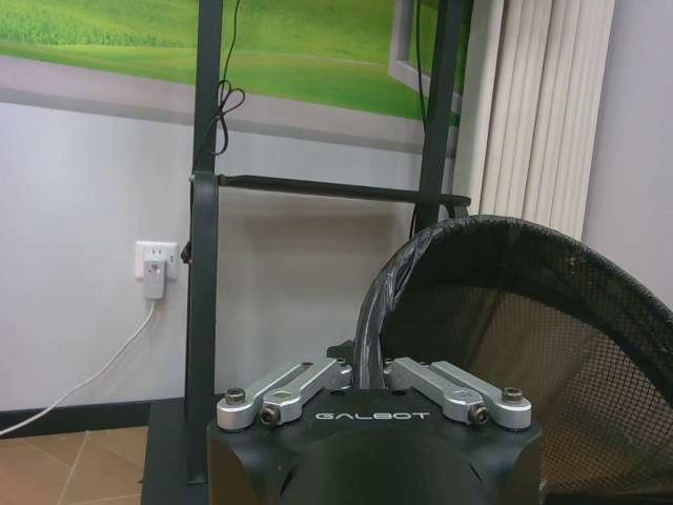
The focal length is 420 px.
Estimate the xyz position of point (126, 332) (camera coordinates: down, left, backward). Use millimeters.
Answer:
(167, 479, -932)

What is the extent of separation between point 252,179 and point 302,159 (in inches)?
13.90

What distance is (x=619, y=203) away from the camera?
1.061 meters

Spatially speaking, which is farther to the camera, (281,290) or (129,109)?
(281,290)

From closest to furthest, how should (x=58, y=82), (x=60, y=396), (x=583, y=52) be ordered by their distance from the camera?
1. (x=58, y=82)
2. (x=60, y=396)
3. (x=583, y=52)

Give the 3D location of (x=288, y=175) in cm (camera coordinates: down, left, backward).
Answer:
(-20.0, 11.8, -98.8)

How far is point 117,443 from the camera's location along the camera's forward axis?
900 millimetres

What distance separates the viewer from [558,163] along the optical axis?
1.059 meters

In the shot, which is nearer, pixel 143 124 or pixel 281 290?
pixel 143 124

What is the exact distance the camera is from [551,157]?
1049mm

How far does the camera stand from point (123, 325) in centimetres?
92.7

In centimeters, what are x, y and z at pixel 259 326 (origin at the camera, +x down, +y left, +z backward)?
(16.8, 19.6, -103.0)

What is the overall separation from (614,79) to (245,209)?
1.011 meters

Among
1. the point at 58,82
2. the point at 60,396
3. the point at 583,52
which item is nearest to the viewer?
the point at 58,82

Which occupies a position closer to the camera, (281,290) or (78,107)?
(78,107)

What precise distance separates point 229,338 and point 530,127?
90.6 centimetres

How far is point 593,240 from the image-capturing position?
1.125 m

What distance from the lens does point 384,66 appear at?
3.353ft

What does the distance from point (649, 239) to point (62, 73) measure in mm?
1351

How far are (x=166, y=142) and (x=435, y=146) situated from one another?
0.609m

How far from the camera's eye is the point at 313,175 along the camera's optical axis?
1.008m

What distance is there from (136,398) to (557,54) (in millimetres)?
1310

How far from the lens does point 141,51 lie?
2.782 ft
